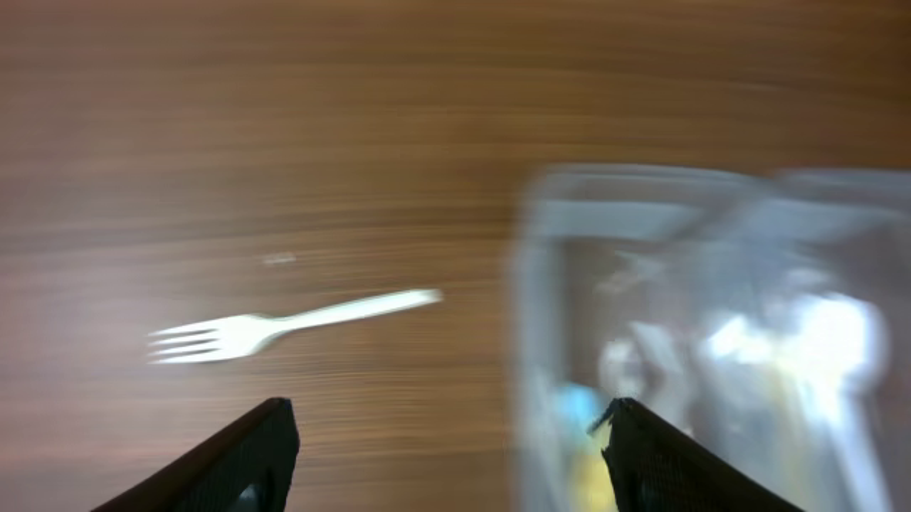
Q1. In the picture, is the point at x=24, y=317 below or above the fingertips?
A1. In the picture, the point at x=24, y=317 is above the fingertips.

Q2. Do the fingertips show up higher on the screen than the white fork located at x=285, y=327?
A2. No.

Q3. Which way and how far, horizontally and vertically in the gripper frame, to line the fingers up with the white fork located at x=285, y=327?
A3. Go 0.113 m left and 0.103 m down.

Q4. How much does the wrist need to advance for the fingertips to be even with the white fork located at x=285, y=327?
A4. Roughly 0.181 m.

